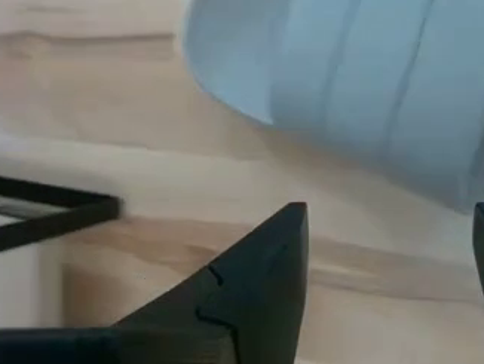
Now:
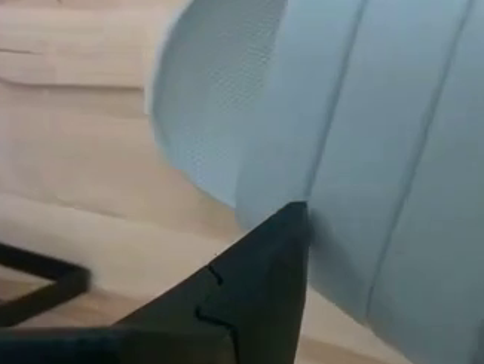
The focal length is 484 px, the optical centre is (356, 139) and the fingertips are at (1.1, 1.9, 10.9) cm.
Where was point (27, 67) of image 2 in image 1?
[67, 23]
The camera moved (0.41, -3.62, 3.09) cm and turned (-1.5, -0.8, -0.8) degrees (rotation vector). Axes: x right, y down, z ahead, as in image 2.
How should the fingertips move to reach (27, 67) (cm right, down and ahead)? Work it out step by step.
Same point in image 1: (67, 23)
Lens distortion: small
Corrected for the turn = (67, 23) rotated by (1.5, 0.8, 0.8) degrees = (76, 7)
Disparity in y = 7 - 67 = -60 px
Pixels from centre = 7 - 139 = -132 px
Depth = (focal length × move down - pixels from centre × move ahead) / disparity = (484 × (-3.62) - (-132) × 3.09) / (-60) = (-1752.08 - (-407.88)) / (-60) = -1344.2 / (-60) = 22.4 cm
Right of the camera ≈ -15.5 cm
Down from the camera ≈ -3.3 cm
Offset = (right, down, depth) - fingertips = (-15.5, -3.3, 22.4) - (1.1, 1.9, 10.9) = (-16.6, -5.2, 11.5) cm
Between the fingers? no
